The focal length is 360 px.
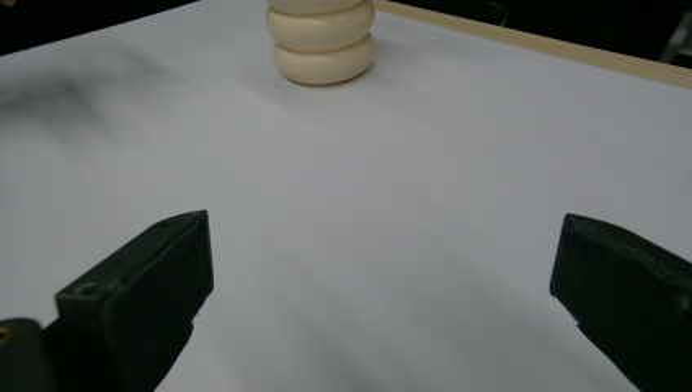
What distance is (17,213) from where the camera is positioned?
0.818ft

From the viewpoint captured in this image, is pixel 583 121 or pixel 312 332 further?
pixel 583 121

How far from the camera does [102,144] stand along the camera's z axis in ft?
0.995

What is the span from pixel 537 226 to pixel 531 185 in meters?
0.035

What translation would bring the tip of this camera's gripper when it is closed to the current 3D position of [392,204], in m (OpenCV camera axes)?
(0.021, -0.001, 0.114)

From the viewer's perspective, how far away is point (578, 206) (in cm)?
21.3

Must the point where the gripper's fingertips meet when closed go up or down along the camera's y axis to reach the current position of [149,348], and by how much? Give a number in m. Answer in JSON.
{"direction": "down", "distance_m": 0.020}

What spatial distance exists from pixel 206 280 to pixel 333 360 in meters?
0.102

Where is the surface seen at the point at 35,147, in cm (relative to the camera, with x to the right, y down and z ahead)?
(-27.1, -4.2, 30.7)

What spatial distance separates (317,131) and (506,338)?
0.657 ft

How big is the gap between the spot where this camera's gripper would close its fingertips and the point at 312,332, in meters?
0.087

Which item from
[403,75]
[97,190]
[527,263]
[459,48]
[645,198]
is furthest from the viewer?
[459,48]

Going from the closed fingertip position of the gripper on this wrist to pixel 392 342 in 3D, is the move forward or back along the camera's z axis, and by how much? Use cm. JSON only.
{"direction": "forward", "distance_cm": 5.2}

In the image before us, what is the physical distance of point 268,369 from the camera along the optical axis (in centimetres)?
16.1

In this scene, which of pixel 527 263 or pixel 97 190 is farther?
pixel 97 190

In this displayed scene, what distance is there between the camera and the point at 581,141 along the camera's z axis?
0.257 metres

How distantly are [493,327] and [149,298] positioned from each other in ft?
0.502

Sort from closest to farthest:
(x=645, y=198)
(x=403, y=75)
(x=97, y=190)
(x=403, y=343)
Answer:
(x=403, y=343) → (x=645, y=198) → (x=97, y=190) → (x=403, y=75)

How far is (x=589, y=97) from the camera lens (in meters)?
0.298

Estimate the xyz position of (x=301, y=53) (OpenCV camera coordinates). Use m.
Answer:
(-0.040, -0.130, 0.322)

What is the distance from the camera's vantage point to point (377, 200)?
0.758 feet

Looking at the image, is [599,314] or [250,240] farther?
[250,240]

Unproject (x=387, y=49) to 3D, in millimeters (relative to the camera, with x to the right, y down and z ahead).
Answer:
(47, -162, 393)

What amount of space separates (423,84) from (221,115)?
0.190 metres

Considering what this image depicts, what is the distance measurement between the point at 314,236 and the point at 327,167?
0.063 m

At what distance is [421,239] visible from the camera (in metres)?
0.206

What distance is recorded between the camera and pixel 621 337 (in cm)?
6.9
